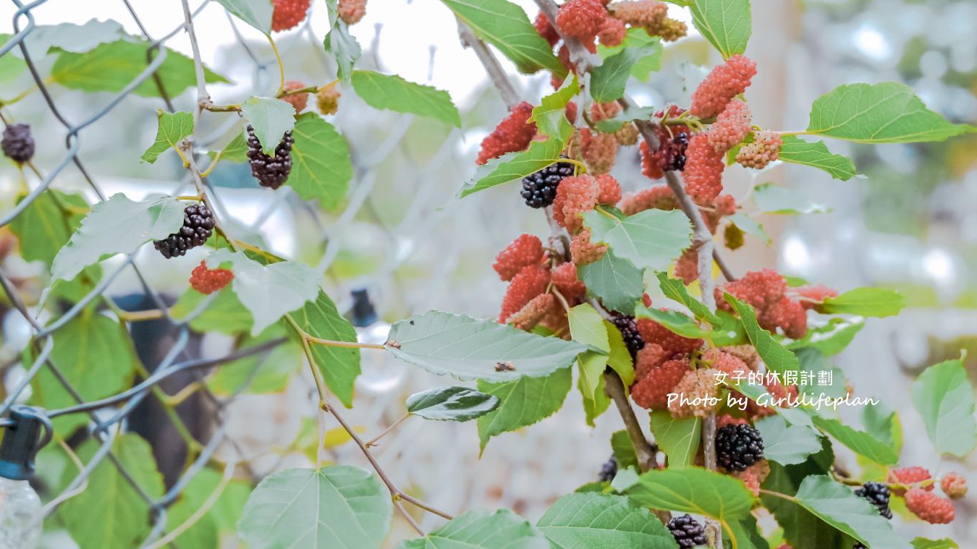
distance from the pink unripe mulberry seen at column 703, row 171 to the point at column 935, row 404: 0.177 m
the pink unripe mulberry seen at column 703, row 171 camera depth: 0.370 m
viewer distance to the point at column 326, row 176: 0.432 m
